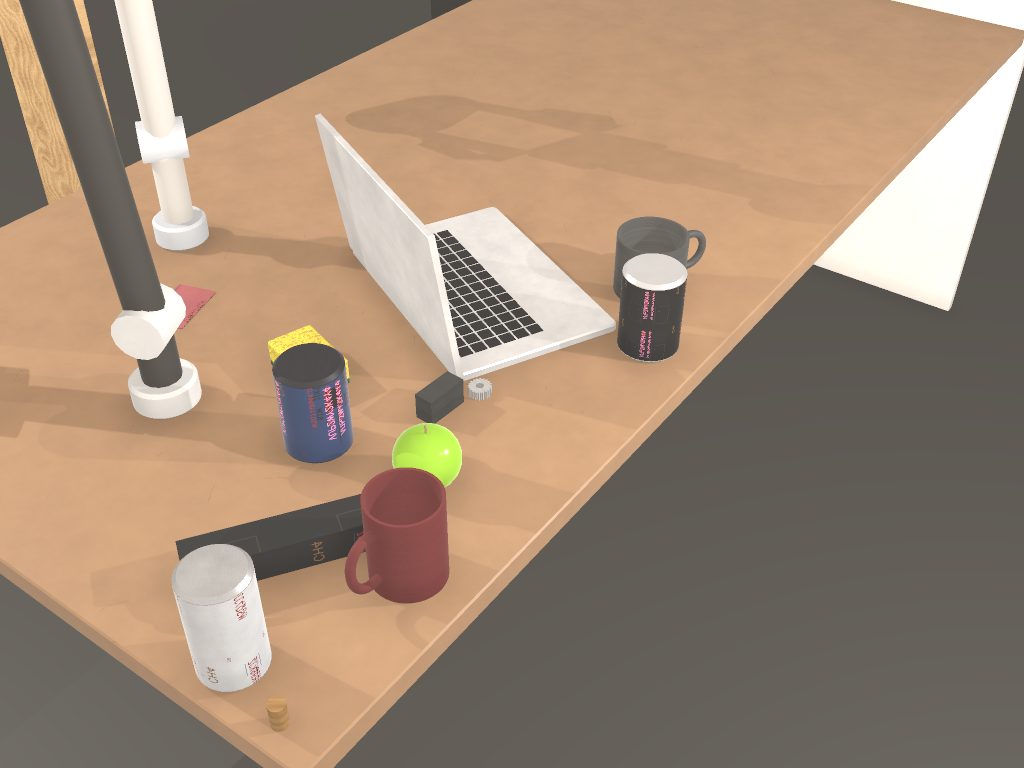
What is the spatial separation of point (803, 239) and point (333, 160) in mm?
644

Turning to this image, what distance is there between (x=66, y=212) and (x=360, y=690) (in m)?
0.947

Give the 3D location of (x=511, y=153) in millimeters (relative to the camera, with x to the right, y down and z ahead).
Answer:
(-1, -355, 1752)

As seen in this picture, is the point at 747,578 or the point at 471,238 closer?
the point at 471,238

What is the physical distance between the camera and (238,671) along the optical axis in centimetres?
96.3

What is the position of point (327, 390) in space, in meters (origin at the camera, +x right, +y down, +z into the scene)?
(-0.186, 0.007, 1.148)

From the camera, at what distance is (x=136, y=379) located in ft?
4.133

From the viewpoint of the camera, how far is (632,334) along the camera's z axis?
1.324 m

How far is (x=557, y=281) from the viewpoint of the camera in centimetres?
145.6

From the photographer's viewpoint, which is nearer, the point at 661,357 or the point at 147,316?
the point at 147,316

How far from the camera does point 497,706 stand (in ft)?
5.664

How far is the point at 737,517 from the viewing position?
2.039 m

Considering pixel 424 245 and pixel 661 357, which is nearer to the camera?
pixel 424 245

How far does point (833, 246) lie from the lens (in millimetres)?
2631

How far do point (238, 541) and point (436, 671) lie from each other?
2.569 ft

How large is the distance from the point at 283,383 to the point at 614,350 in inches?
16.44

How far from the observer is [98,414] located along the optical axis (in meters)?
1.267
